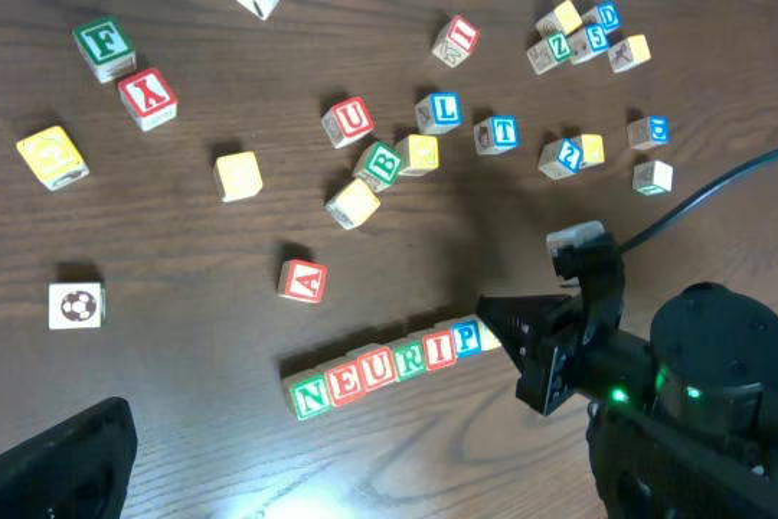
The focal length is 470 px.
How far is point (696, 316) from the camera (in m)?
0.250
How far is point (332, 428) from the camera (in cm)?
40.8
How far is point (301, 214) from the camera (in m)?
0.413
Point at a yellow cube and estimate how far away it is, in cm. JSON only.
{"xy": [237, 173], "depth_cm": 36.5}
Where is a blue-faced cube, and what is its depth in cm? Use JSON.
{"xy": [438, 114], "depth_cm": 43.6}
